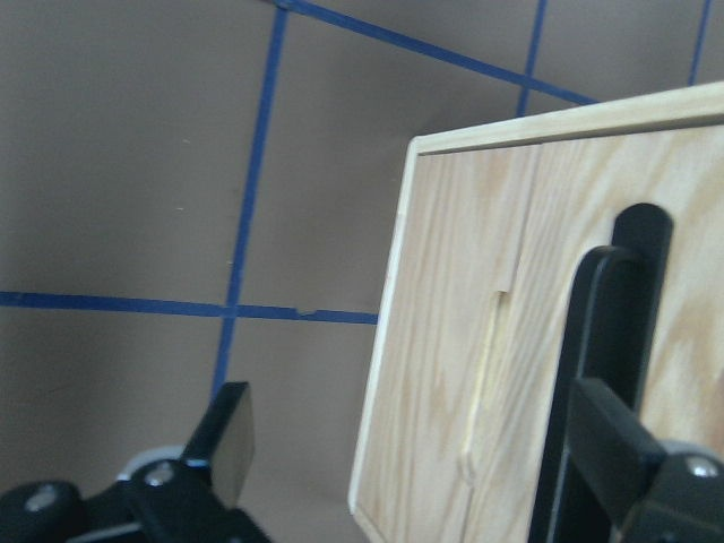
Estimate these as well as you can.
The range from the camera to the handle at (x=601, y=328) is 22 centimeters.
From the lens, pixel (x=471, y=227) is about 35 centimeters away.
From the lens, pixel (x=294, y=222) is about 42 centimeters away.
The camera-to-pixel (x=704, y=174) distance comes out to 21 centimeters.
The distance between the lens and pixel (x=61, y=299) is 36 centimeters.
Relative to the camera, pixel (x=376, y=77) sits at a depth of 43 centimeters.
